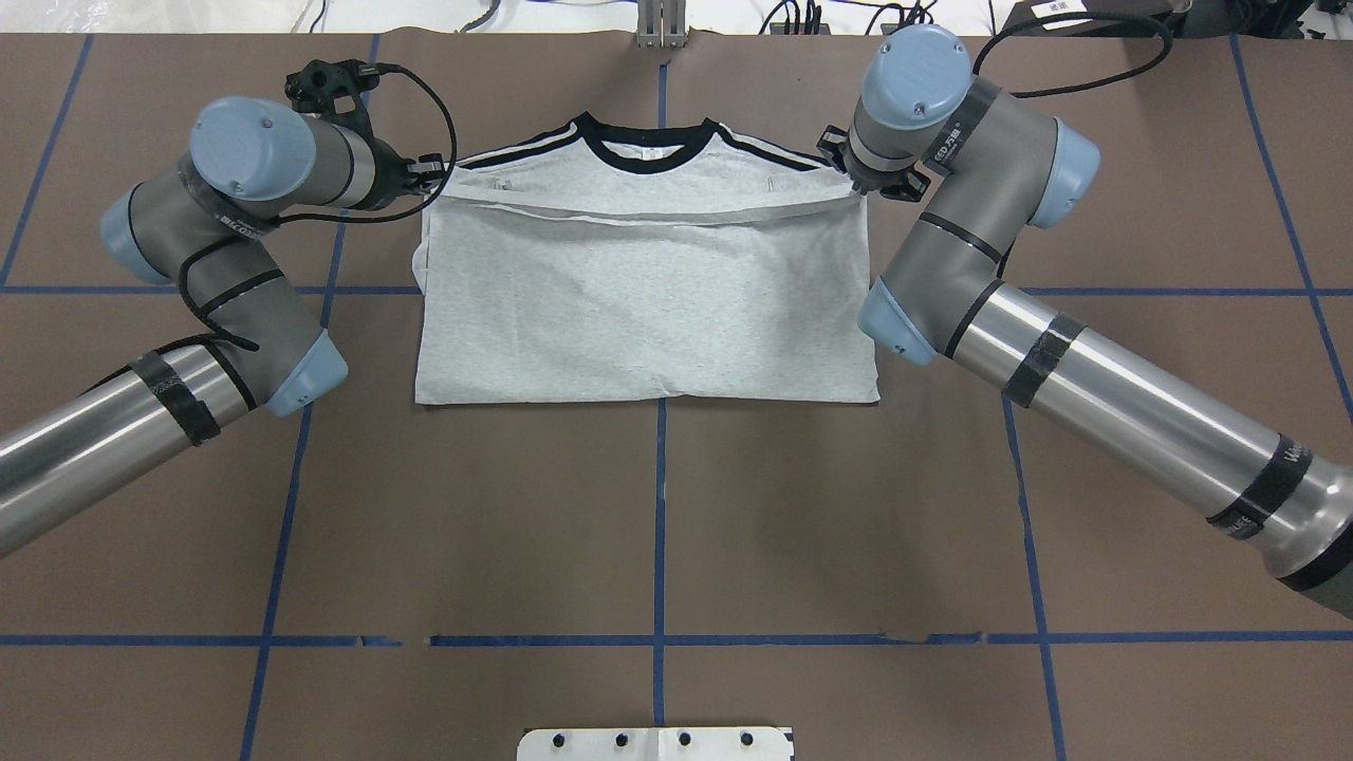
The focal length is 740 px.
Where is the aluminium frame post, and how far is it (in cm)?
(662, 23), 99.1 cm
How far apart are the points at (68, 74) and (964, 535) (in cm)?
128.8
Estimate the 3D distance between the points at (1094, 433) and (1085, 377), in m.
0.044
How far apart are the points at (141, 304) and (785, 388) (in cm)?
77.6
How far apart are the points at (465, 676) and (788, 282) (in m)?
0.560
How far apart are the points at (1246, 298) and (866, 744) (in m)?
0.706
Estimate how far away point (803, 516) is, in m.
0.802
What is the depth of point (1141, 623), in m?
0.769
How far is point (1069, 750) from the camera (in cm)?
72.9
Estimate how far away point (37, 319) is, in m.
0.865
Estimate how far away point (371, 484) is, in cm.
81.2
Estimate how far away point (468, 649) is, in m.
0.750
